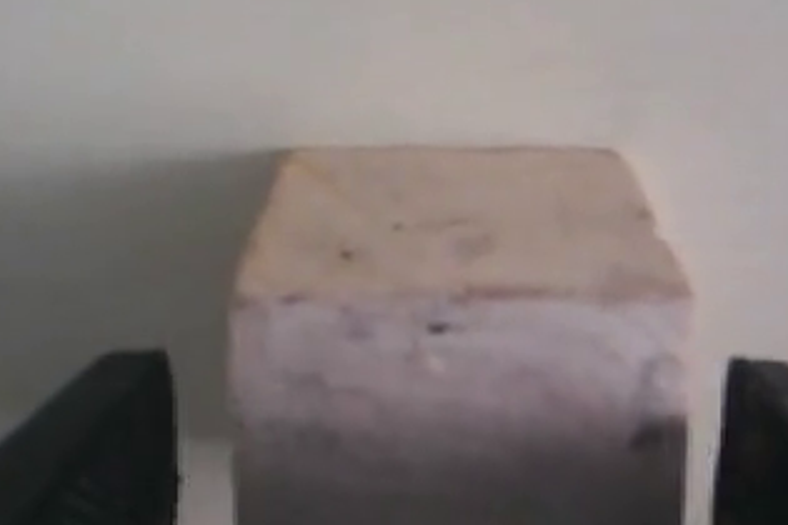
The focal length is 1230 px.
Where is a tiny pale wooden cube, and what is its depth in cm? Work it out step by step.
Position in the image: (466, 413)
Endpoints: (233, 417), (686, 417)
Size in pixels = 686 - 233 = 453 px
Actual size ≈ 3.8 cm
Distance from the camera = focal length · actual size / size in pixels = 1230 · 3.8 / 453 = 10.3 cm
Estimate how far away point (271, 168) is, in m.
0.142
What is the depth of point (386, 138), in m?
0.141
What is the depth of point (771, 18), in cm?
13.7
